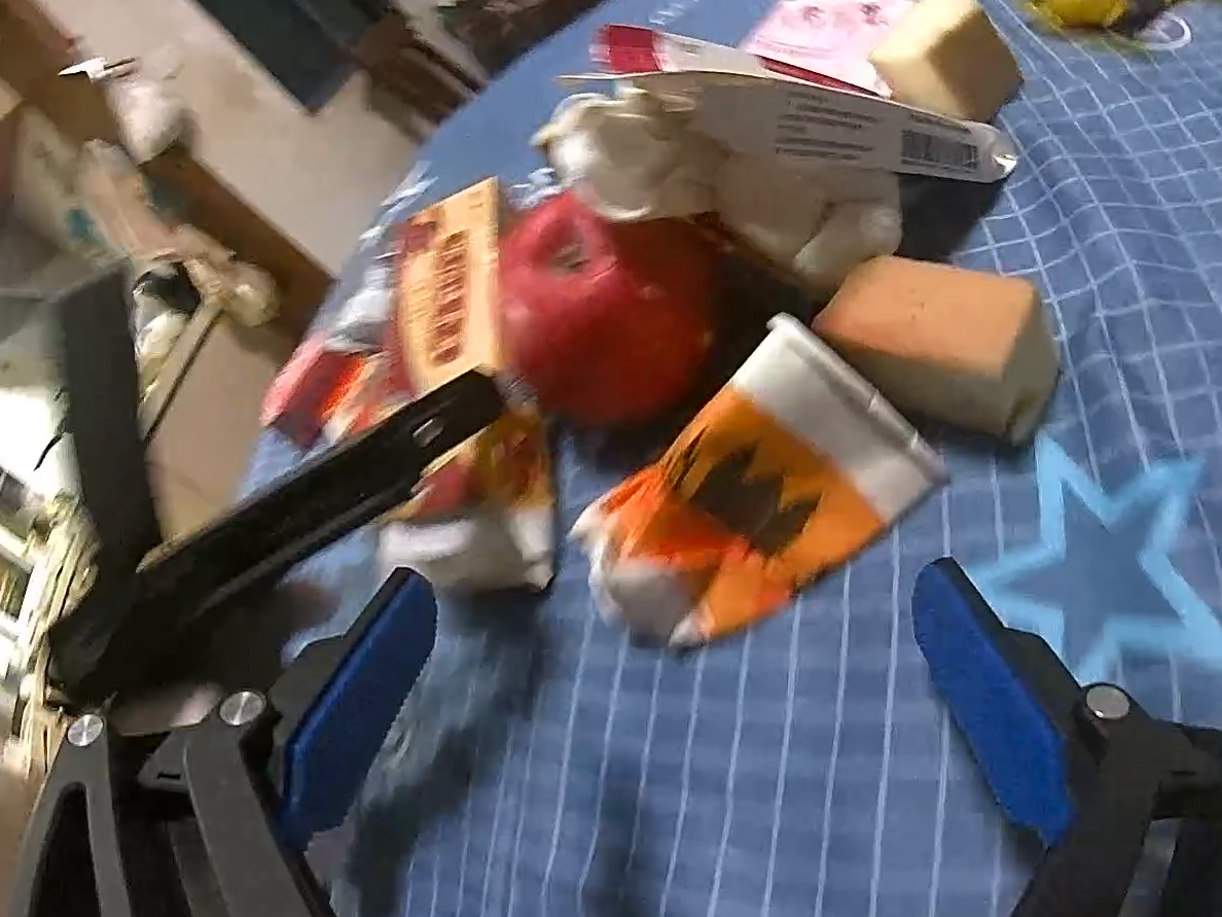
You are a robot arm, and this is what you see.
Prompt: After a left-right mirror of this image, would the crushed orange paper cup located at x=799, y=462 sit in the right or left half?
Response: Left.

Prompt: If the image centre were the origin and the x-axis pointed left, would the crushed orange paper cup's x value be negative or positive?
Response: Negative.

